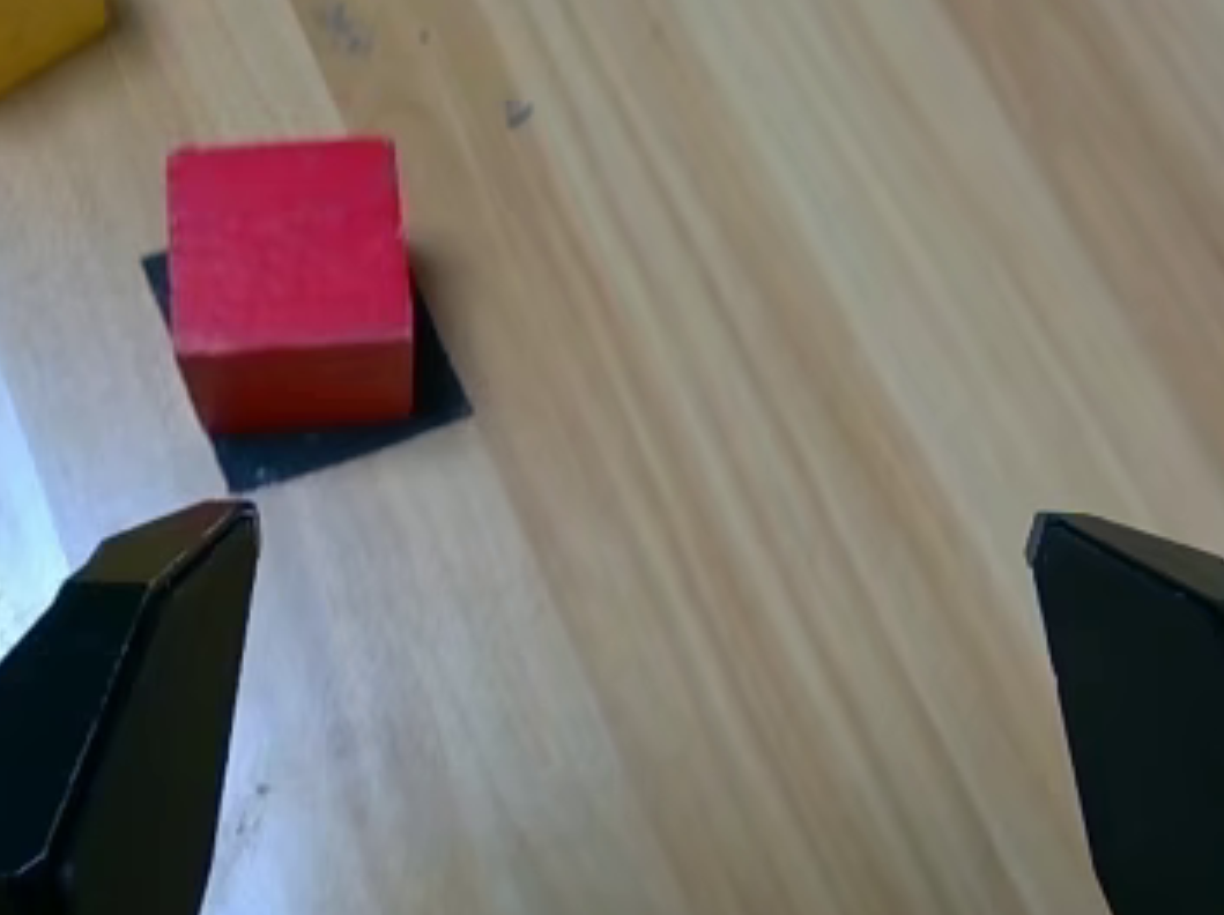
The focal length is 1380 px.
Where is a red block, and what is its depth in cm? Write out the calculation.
Position in the image: (286, 282)
Opposite edges: (282, 144), (300, 428)
Size in pixels = sqrt((300 - 282)^2 + (428 - 144)^2) = 285 px
Physical size: about 5.2 cm
Depth = focal length * physical size / size in pixels = 1380 * 5.2 / 285 = 25.2 cm
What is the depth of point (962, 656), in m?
0.262
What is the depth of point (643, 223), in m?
0.285
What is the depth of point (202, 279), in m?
0.228
